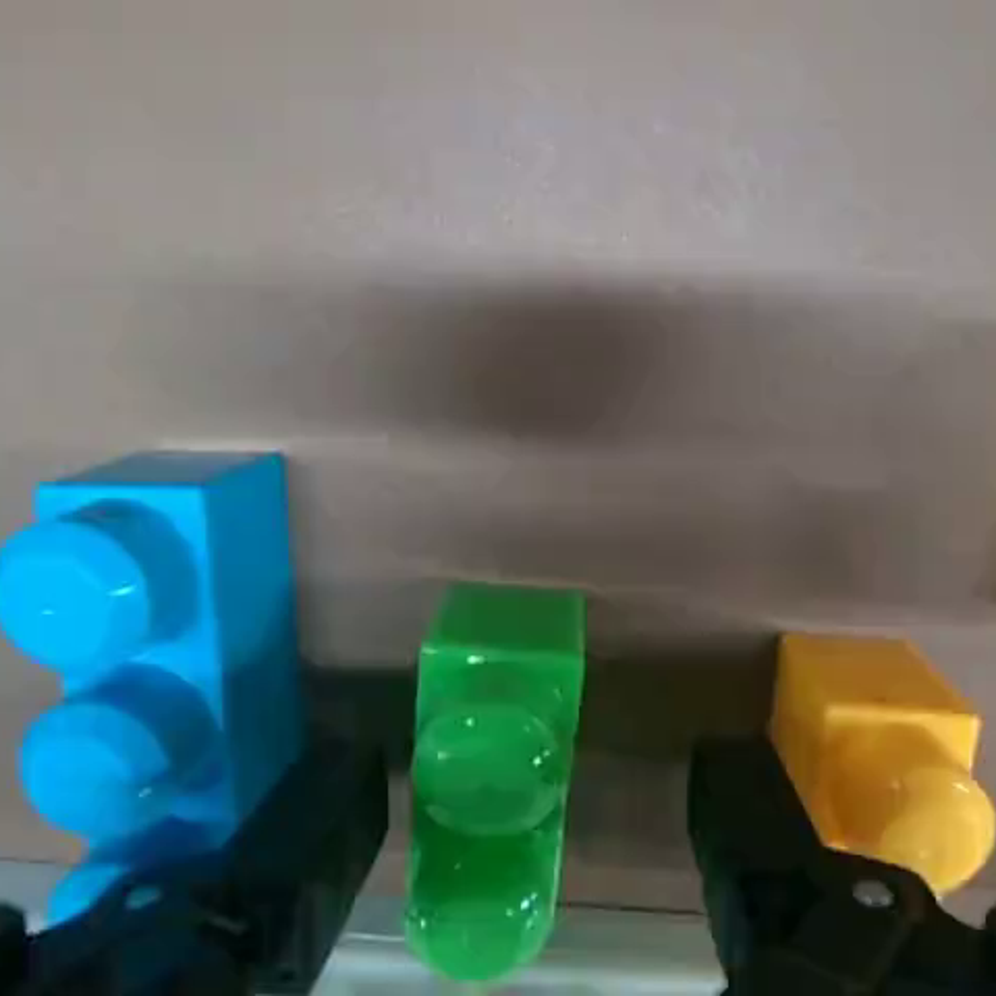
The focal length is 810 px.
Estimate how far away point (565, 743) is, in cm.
14.3
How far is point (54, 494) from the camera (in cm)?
14.2
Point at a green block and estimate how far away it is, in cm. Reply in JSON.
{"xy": [501, 662], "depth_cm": 15.0}
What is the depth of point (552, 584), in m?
0.185
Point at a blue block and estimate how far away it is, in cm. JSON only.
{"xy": [146, 586], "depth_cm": 13.1}
